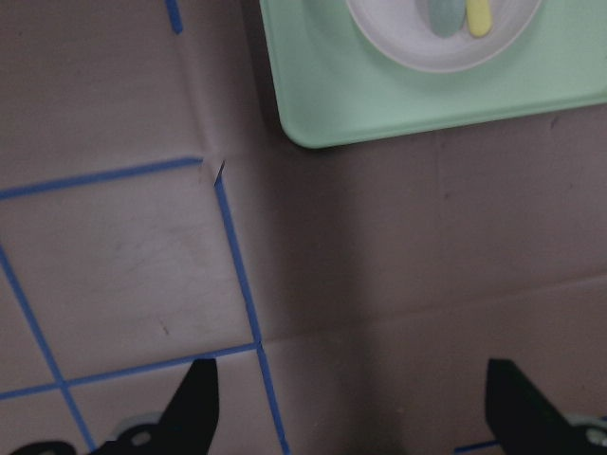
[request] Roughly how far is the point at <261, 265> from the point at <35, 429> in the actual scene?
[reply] Estimated: 36.4 centimetres.
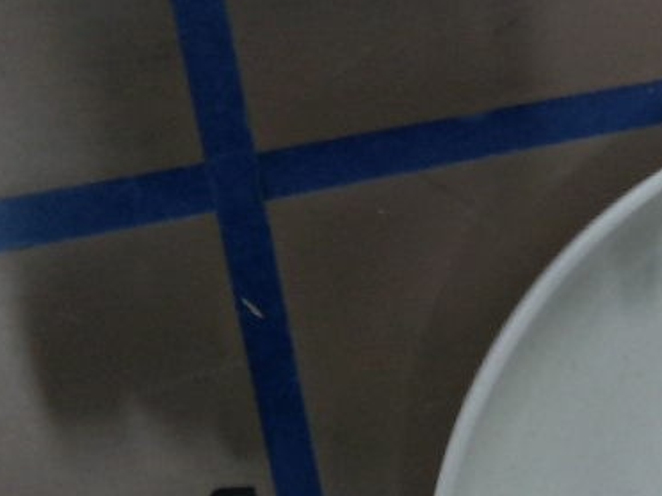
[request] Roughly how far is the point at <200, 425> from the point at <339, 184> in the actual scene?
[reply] Estimated: 6.4 centimetres.
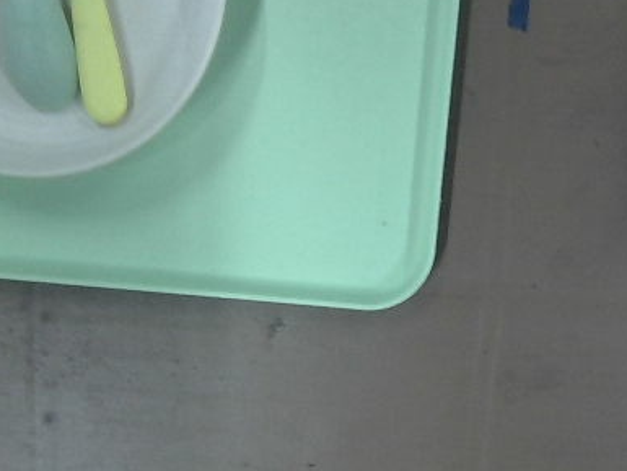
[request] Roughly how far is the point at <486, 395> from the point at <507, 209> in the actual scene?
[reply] Estimated: 10.3 centimetres.
